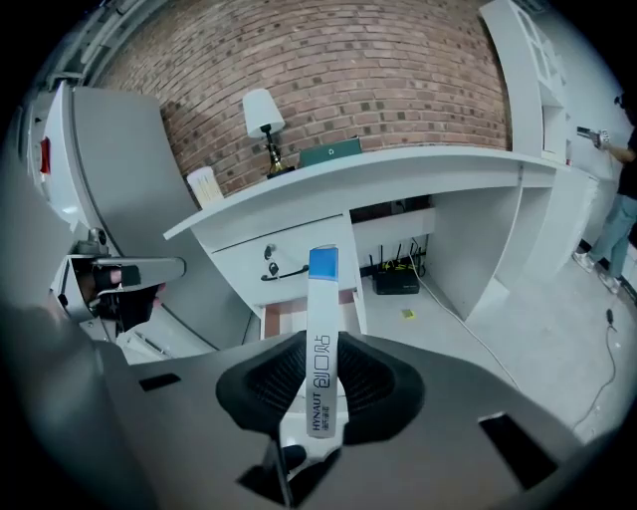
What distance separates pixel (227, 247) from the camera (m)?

~0.32 m

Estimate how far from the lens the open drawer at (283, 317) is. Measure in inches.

~19 in

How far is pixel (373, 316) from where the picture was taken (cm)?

~77 cm

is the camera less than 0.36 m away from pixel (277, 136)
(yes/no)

no

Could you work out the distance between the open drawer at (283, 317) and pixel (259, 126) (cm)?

~73 cm

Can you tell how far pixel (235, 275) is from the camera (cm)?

~36 cm

